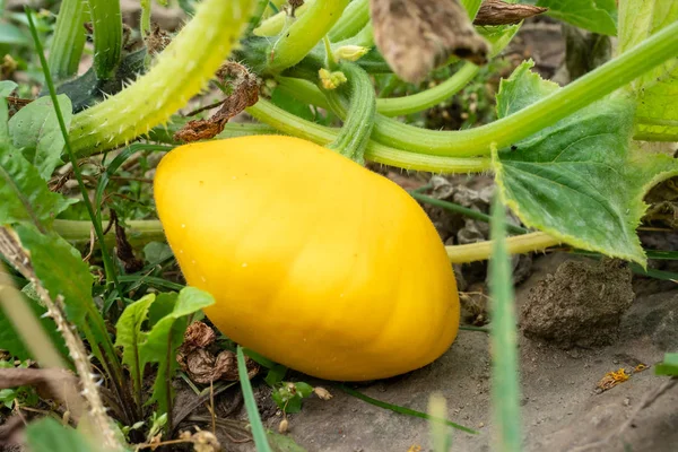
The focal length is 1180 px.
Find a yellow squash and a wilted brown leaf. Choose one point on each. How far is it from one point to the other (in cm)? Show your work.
Yellow squash: pixel (309, 255), depth ≈ 54.0 cm
Wilted brown leaf: pixel (228, 104), depth ≈ 60.3 cm
Offset in the image plane ≈ 8.7 cm
Depth offset = 60.3 − 54.0 = 6.3 cm
Total distance = √(offset in the image plane² + depth offset²) = √(8.7² + 6.3²) = 10.7 cm
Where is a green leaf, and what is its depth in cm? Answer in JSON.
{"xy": [170, 342], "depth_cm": 53.1}
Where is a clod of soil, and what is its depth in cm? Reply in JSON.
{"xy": [579, 304], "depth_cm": 60.0}
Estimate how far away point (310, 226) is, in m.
0.545
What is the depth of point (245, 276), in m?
0.538
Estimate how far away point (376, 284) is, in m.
0.547
